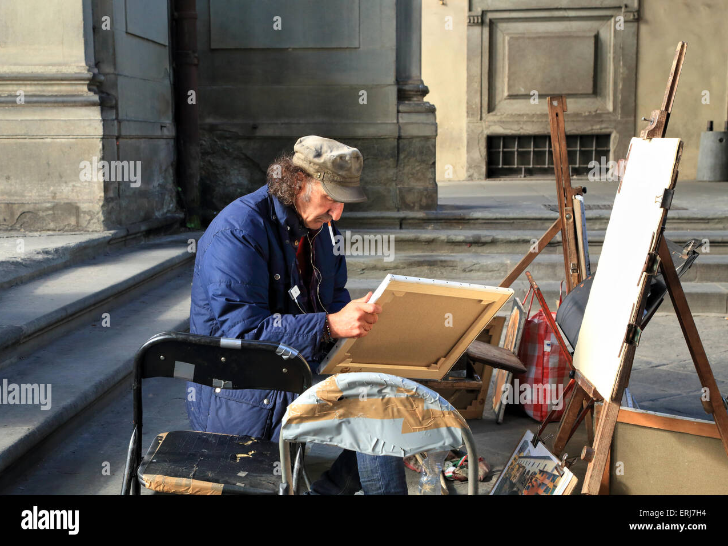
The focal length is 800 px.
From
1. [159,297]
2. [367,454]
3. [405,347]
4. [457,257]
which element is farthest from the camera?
[457,257]

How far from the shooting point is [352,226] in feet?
23.3

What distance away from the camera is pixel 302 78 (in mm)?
7289

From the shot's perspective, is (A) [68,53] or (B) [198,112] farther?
(B) [198,112]

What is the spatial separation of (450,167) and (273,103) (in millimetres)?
6246

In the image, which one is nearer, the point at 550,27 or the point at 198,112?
the point at 198,112

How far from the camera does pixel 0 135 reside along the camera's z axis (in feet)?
17.8

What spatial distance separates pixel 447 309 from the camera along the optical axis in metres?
2.56

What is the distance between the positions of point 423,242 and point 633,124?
24.6 feet

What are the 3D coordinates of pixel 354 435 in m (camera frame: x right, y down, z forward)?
(-0.02, 0.36, 1.78)

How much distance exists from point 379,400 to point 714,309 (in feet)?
15.3

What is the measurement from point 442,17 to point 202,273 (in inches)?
447

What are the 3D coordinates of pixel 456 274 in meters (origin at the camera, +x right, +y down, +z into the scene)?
(0.74, 0.02, 6.37)

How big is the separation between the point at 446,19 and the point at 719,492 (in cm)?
1143

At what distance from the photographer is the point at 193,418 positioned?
2.63 metres

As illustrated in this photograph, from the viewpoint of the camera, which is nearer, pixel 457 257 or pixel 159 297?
pixel 159 297

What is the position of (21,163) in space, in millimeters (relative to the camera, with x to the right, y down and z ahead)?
(-2362, -754, 5487)

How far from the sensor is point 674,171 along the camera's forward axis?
7.63 ft

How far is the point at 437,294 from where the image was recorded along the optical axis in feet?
8.07

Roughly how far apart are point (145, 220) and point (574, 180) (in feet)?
26.5

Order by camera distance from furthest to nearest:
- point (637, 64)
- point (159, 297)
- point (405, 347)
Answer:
point (637, 64), point (159, 297), point (405, 347)

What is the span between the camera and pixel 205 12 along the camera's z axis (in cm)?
726

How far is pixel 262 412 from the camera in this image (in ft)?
8.07
